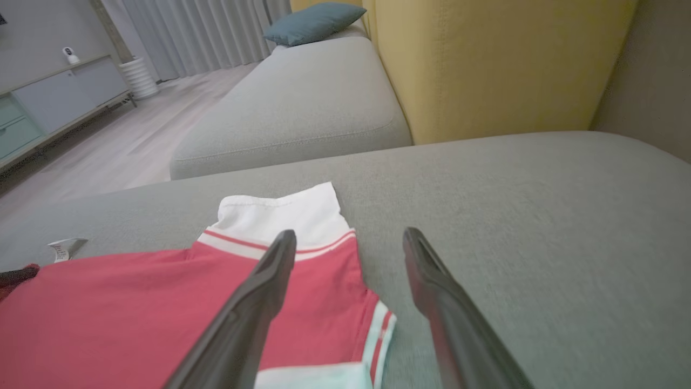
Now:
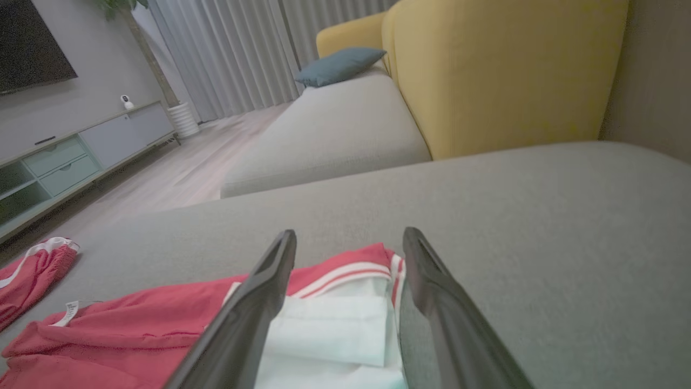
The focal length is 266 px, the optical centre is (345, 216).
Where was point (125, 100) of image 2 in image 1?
[68, 53]
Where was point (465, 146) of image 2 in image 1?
[450, 128]
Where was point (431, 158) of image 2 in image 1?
[411, 138]
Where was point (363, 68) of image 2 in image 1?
[340, 27]
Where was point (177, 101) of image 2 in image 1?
[131, 56]
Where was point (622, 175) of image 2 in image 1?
[629, 179]
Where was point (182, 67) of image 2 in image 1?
[136, 15]
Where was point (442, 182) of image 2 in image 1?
[425, 177]
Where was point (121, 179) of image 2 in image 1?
[69, 145]
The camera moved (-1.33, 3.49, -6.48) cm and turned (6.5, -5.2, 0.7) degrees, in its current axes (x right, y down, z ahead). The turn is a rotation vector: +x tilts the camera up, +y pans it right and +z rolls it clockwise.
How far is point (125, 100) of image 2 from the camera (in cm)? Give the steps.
Match in image 1: (68, 53)
Lens distortion: too large to triangulate
Depth by eye ≈ 264.3 cm
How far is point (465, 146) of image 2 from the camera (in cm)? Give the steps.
Match in image 1: (450, 128)
Lens distortion: small
Corrected for the turn = (450, 128) rotated by (-6.5, 5.2, -0.7) degrees = (474, 156)
Shift in y = 156 − 146 = 10 px
Pixels from centre = 156 − 216 = -60 px
Depth = (focal length × move down − pixels from centre × move ahead) / shift = (266 × 3.49 − (-60) × (-6.48)) / 10 = (928.34 − 388.8) / 10 = 539.54 / 10 = 54.0 cm
